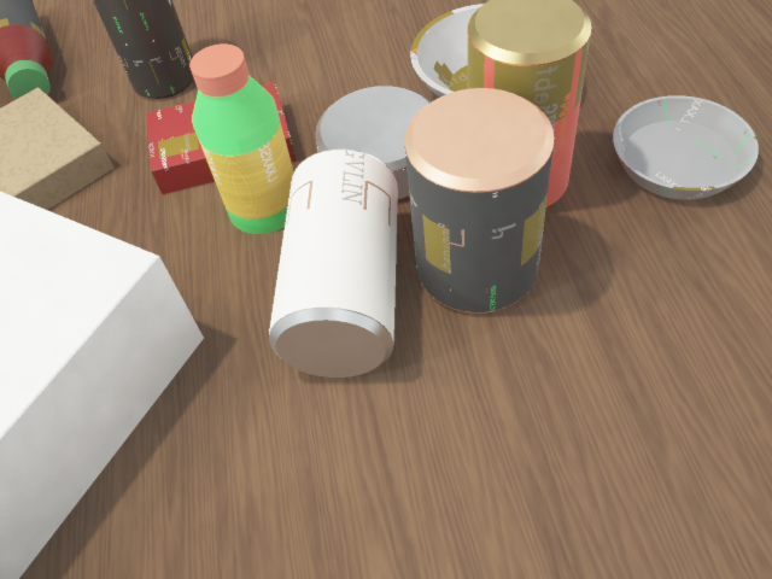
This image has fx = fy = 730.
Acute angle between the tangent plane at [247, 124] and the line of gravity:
27 deg
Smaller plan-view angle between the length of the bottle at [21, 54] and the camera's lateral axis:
64 deg
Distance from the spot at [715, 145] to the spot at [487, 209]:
0.226 meters
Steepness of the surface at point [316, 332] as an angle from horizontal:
90 deg
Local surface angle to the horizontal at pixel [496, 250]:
90 deg
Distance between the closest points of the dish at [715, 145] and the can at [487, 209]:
0.080 meters
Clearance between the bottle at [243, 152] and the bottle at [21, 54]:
0.195 meters
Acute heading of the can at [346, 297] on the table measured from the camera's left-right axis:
88 deg
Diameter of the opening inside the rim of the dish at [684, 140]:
0.085 meters
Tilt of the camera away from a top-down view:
37 deg
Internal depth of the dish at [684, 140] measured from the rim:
0.014 meters
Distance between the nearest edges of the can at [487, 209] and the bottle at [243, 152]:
0.091 meters
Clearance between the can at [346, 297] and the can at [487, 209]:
0.010 meters
